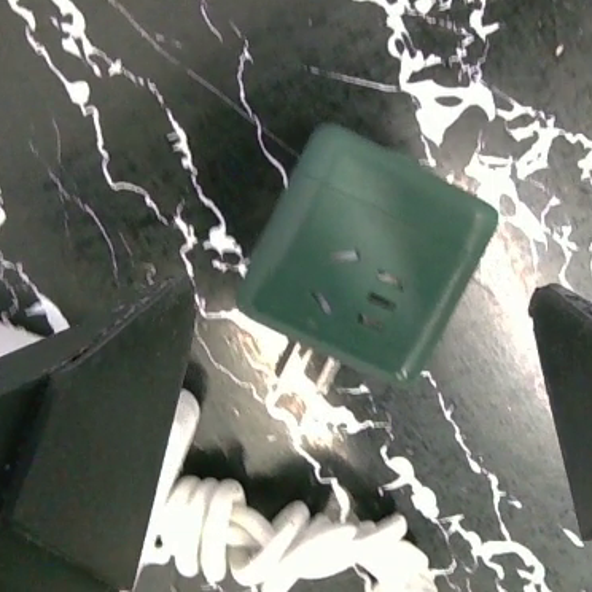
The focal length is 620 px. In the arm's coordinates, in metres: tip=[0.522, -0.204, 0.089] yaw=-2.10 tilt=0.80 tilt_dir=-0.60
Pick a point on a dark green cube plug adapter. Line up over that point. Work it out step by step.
Dark green cube plug adapter: at (370, 250)
Spot straight below the gripper: (363, 285)
Error right in the picture ≈ 0.001 m
Error up in the picture ≈ 0.010 m
Picture right, in the arm's axes = (cos(yaw), sin(yaw)) = (cos(-2.10), sin(-2.10)) = (-0.505, -0.863)
Picture up, in the arm's axes = (-sin(yaw), cos(yaw)) = (0.863, -0.505)
Move = error right · picture right + error up · picture up = 0.001 · (-0.505, -0.863) + 0.010 · (0.863, -0.505) = (0.008, -0.006) m
Goal = tip + move = (0.522, -0.204) + (0.008, -0.006) = (0.530, -0.210) m
Distance to move = √(0.008² + (-0.006)²) = 0.010 m
Lined up before moving (within 0.02 m)? 0.010 < 0.02, so yes
